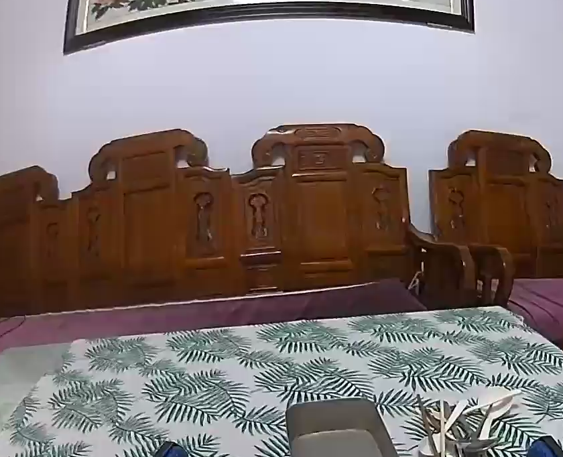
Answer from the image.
From the lens, point (x=116, y=94) is about 1.7 m away.
The depth of point (x=73, y=183) is 1.7 m.
Point (x=40, y=183) has a depth from the camera of 1.7 m.
Of the two, point (x=283, y=315) and point (x=210, y=399), the farther is point (x=283, y=315).
From the lens, point (x=59, y=439) is about 0.5 m away.
From point (x=283, y=315) to point (x=73, y=183) it is 1.1 m.
